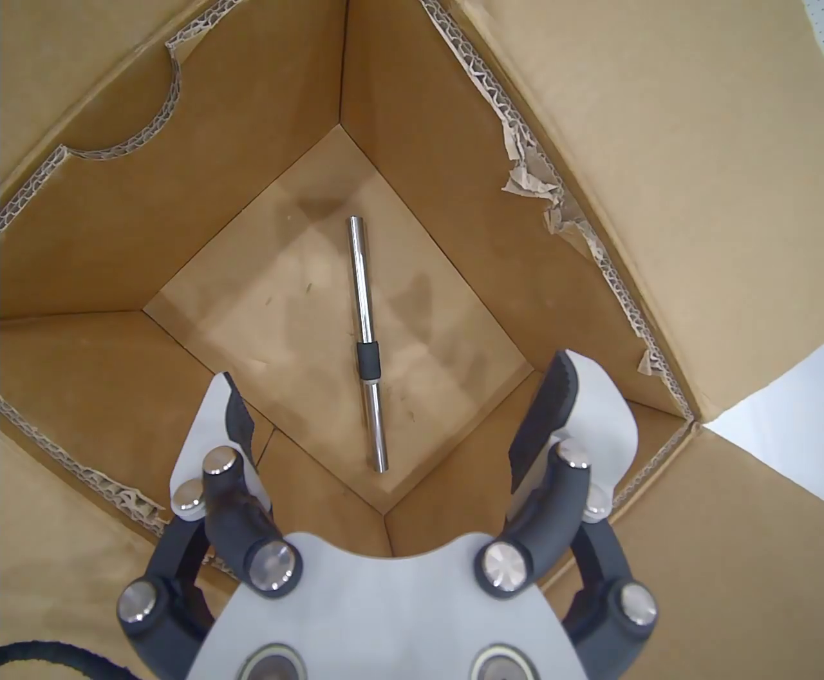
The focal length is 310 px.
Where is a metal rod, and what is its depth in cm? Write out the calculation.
Location: (362, 303)
Opposite edges: (353, 215), (380, 472)
Size in the image = √((380 - 353)² + (472 - 215)²) = 258 px
Actual size ≈ 22.6 cm
Distance from the camera = focal length × actual size / size in the image = 310 × 22.6 / 258 = 27.2 cm
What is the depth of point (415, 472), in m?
0.310
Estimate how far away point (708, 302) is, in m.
0.144
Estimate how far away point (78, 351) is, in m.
0.155
